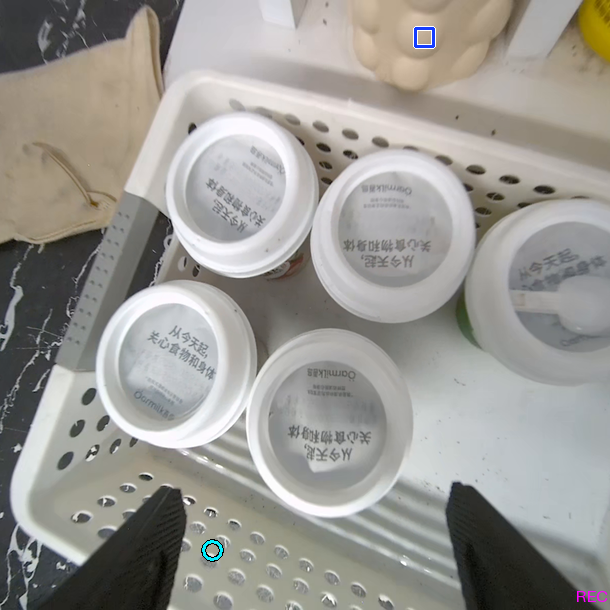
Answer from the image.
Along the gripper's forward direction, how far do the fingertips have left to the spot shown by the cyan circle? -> Around 0.038 m.
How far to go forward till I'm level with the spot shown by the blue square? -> Around 0.153 m.
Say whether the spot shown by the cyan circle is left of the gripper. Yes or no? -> Yes.
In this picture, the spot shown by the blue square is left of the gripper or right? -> Right.
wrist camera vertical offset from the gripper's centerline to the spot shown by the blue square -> 0.126 m up.
